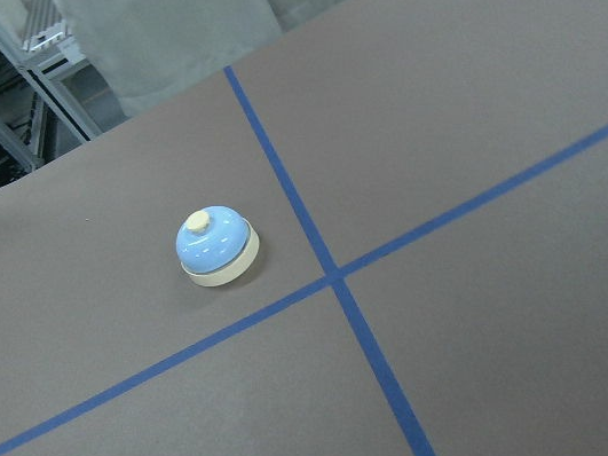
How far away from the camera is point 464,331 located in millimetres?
319

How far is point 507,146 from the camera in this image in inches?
16.08

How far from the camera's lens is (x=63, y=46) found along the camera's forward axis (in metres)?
1.169

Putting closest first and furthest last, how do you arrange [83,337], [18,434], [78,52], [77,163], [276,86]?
[18,434] < [83,337] < [276,86] < [77,163] < [78,52]

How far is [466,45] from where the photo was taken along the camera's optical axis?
1.704 ft

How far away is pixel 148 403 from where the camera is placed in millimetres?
375

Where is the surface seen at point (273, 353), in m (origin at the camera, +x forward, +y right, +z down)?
(0.362, -0.021, 0.086)

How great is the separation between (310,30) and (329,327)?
44.4 centimetres

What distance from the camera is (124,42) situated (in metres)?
1.162

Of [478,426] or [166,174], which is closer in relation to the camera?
[478,426]

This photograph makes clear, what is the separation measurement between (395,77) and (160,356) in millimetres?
342

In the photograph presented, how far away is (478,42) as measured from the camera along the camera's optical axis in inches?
20.26

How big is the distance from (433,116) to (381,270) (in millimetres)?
169

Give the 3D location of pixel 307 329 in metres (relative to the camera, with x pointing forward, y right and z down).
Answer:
(0.364, 0.002, 0.070)

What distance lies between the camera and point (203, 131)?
0.606 meters

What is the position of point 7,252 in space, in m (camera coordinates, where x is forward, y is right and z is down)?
(0.590, -0.329, 0.027)

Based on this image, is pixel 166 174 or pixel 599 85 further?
pixel 166 174

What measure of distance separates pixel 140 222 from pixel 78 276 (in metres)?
0.077

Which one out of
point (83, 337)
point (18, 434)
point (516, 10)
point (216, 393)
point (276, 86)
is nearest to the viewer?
point (216, 393)

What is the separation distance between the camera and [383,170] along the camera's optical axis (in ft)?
1.462

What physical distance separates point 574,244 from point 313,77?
0.354 metres

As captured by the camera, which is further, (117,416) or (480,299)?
(117,416)

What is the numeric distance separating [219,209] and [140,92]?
0.916 metres
